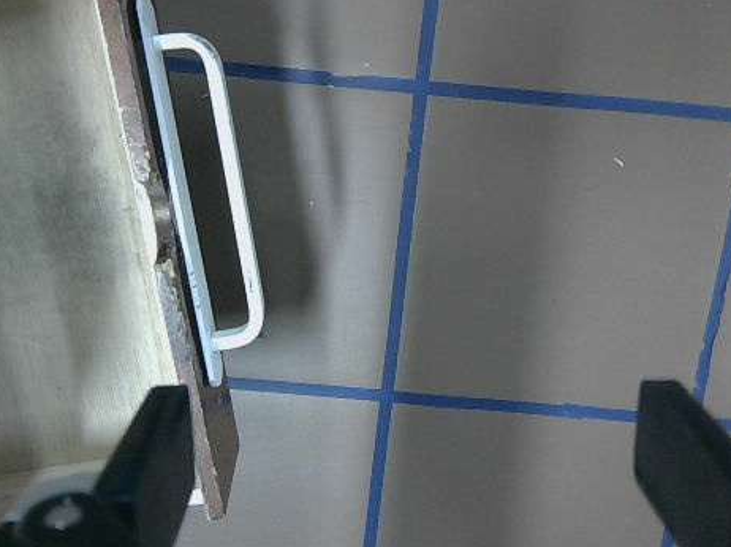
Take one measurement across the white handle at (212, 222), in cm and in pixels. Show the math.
Actual span ≈ 16.2 cm
Opposite edges: (178, 34), (235, 346)
Span in pixels = √((235 − 178)² + (346 − 34)²) = 317 px
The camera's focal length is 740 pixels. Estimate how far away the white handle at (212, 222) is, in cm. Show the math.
Depth = focal length × actual span / span in pixels = 740 × 16.2 / 317 = 37.8 cm
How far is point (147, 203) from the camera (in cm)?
36.4
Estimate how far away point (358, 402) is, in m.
0.57
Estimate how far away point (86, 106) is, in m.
0.40
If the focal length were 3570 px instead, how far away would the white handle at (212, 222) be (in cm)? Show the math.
Depth = focal length × actual span / span in pixels = 3570 × 16.2 / 317 = 182.4 cm
